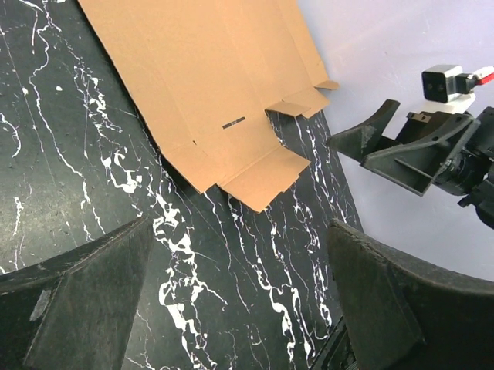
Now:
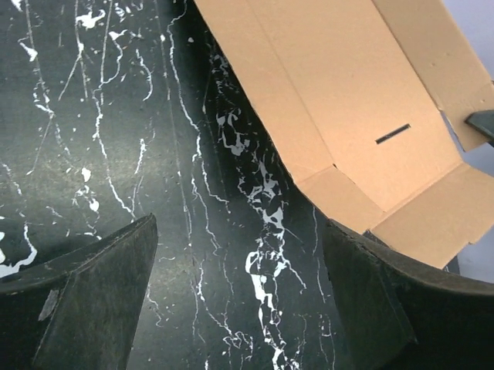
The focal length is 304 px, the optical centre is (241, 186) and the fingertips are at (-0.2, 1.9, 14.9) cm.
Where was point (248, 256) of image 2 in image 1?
[160, 288]
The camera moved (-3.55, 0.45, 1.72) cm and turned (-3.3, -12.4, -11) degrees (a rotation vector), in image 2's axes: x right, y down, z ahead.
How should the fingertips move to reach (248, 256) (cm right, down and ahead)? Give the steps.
In image 1: (160, 288)
Lens distortion: small
Corrected for the turn = (160, 288) rotated by (3.3, 12.4, 11) degrees = (213, 255)
Disparity in x = 213 − 248 = -35 px
Pixels from centre = 213 − 241 = -28 px
Depth = (focal length × move right − pixels from centre × move ahead) / disparity = (304 × (-3.55) − (-28) × 1.72) / (-35) = (-1079.2 − (-48.16)) / (-35) = -1031.04 / (-35) = 29.5 cm
Right of the camera = (x − centre x) × depth / focal length = (248 − 241) × 29.5 / 304 = 0.7 cm
Down from the camera = (y − centre y) × depth / focal length = (256 − 186) × 29.5 / 304 = 6.8 cm
Offset = (right, down, depth) − fingertips = (0.7, 6.8, 29.5) − (-0.2, 1.9, 14.9) = (0.9, 4.9, 14.6) cm
Would the fingertips close on that exact spot? no
